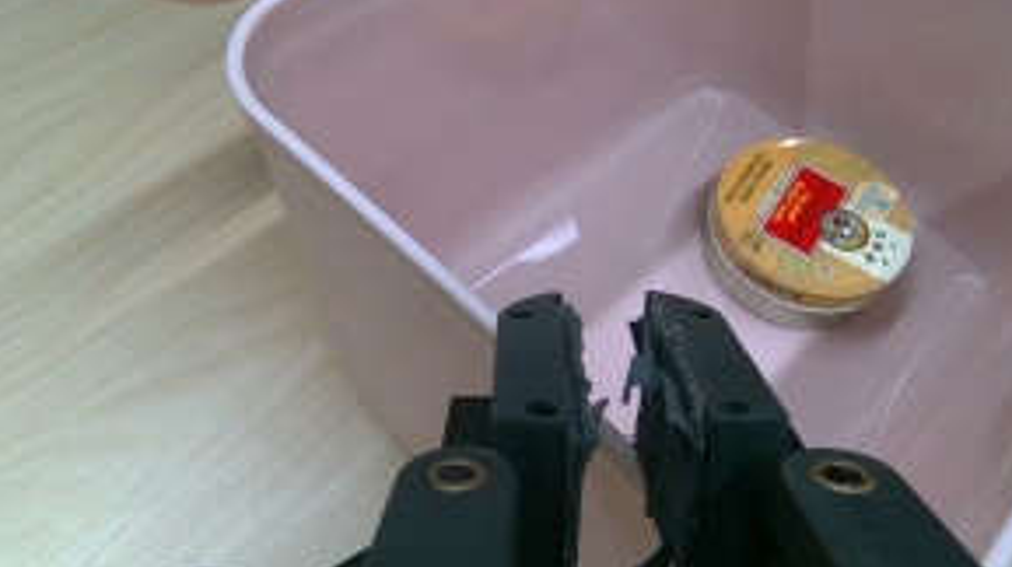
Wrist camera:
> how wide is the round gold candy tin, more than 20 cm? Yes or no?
No
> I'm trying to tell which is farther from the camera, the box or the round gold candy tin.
The round gold candy tin
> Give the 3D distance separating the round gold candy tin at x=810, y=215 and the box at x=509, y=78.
11.6 cm
